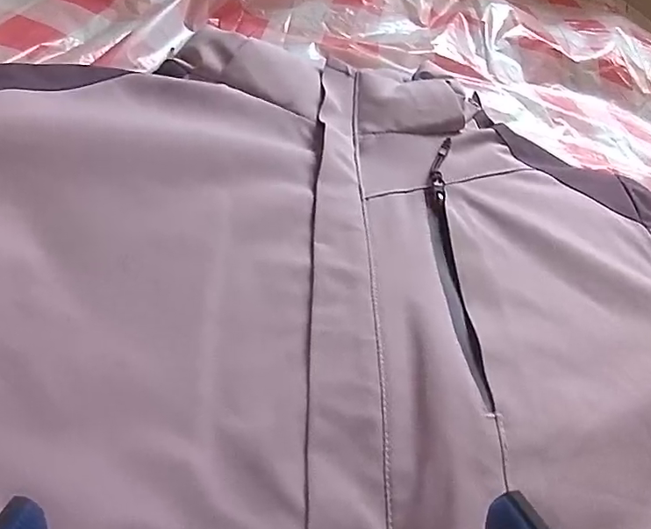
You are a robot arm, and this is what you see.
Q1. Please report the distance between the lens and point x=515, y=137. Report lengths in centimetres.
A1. 35.4

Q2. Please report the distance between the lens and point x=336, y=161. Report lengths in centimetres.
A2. 29.6

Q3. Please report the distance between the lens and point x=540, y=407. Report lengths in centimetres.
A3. 18.9

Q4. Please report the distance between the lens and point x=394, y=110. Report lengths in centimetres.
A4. 33.7

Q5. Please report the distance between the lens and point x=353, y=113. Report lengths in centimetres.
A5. 33.6

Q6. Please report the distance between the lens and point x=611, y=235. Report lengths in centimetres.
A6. 29.1

